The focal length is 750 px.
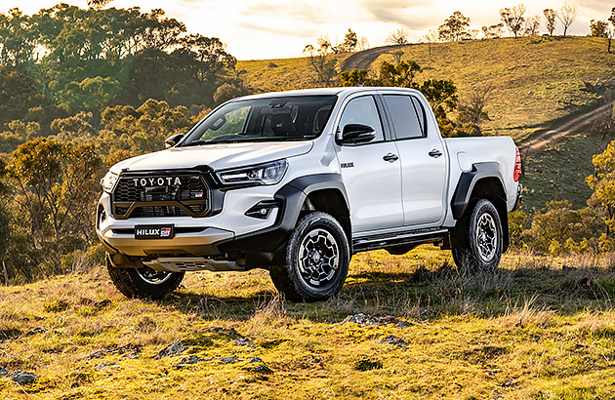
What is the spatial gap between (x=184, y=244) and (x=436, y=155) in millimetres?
3523

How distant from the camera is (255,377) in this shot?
15.3 ft

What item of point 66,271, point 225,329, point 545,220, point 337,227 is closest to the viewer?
point 225,329

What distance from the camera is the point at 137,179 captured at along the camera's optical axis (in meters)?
6.86

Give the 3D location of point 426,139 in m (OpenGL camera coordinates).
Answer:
(1.39, 0.72, -8.78)

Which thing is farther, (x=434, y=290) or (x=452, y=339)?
(x=434, y=290)

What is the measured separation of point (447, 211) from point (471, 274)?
0.81 metres

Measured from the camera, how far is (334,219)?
284 inches

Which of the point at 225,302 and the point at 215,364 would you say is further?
the point at 225,302

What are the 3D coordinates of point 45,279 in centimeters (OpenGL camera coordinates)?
(-387, -117, -1102)

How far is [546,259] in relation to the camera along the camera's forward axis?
38.0 feet

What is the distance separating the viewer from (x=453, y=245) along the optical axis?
9242 mm

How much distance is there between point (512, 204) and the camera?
10.1 meters

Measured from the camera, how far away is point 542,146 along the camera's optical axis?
229ft

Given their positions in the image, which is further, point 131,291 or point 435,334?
point 131,291

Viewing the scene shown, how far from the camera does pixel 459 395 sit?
4293 mm

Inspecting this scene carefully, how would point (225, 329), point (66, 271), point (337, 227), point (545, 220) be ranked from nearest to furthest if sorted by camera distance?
point (225, 329) → point (337, 227) → point (66, 271) → point (545, 220)

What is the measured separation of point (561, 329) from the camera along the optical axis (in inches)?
220

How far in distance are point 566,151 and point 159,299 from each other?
65.7 metres

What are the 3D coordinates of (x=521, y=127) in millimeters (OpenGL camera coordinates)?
(22123, 7509, -77125)

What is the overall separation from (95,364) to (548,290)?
16.4ft

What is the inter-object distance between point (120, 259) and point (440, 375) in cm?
368

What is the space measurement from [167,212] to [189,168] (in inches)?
18.0
